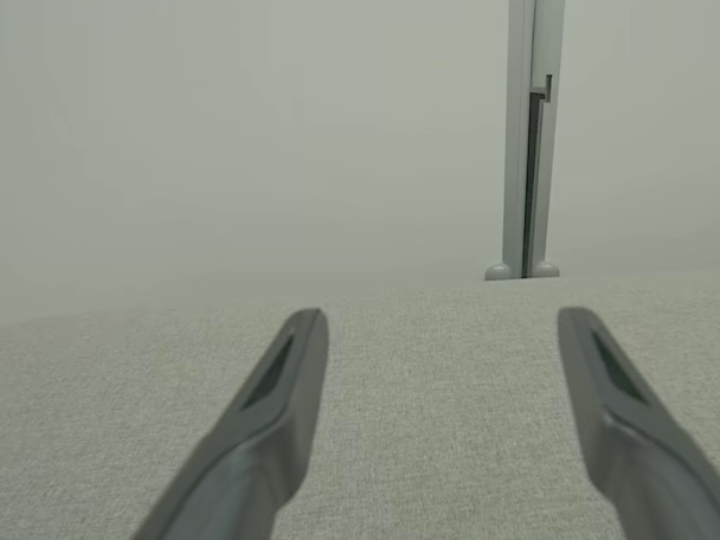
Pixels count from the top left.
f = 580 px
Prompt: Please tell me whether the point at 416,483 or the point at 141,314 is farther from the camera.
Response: the point at 141,314

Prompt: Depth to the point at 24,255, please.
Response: 83.0 centimetres

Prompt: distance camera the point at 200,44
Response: 72.3 centimetres

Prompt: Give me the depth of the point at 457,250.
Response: 82.0 centimetres

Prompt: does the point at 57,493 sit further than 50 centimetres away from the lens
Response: no

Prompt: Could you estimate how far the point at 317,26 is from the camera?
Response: 71.1 centimetres

